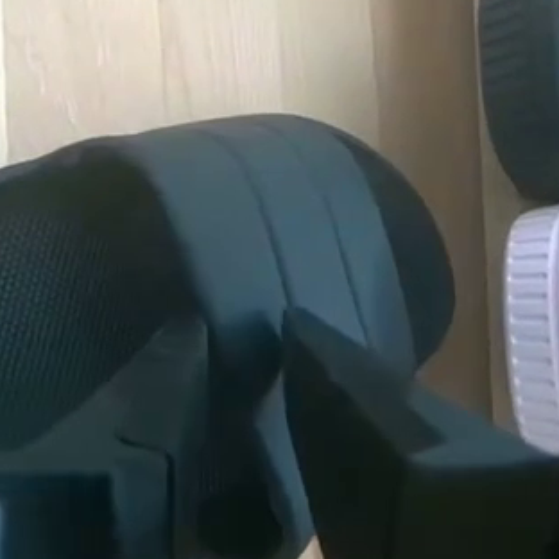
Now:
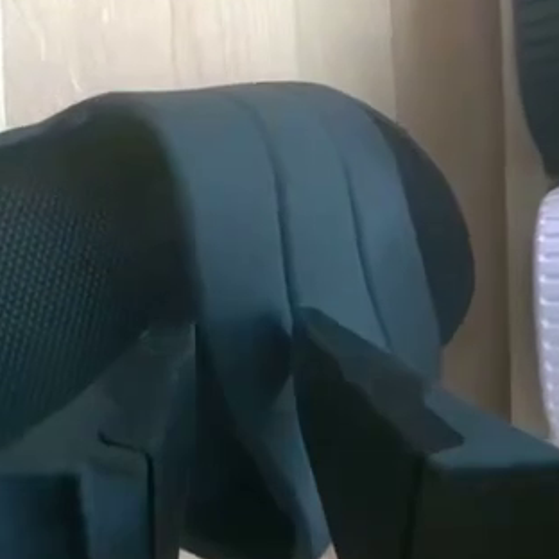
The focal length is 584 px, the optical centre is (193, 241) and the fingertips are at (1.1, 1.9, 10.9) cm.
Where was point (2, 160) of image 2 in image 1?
out of view
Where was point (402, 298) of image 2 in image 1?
[382, 311]
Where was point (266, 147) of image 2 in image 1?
[246, 179]
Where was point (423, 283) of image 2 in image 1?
[401, 299]
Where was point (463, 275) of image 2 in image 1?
[444, 294]
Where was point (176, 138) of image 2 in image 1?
[162, 173]
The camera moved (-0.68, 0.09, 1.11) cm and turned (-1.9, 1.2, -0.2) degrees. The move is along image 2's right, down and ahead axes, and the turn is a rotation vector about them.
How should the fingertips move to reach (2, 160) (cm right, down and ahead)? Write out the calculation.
Match in image 1: out of view, so can't triangulate
Depth ≈ 10.0 cm
Right of the camera = (x - centre x) * depth / focal length = (2 - 193) * 10.0 / 584 = -3.3 cm
Down from the camera = (y - centre y) * depth / focal length = (160 - 241) * 10.0 / 584 = -1.4 cm
Offset = (right, down, depth) - fingertips = (-3.3, -1.4, 10.0) - (1.1, 1.9, 10.9) = (-4.4, -3.3, -0.9) cm
Is that point where the fingertips would close? no
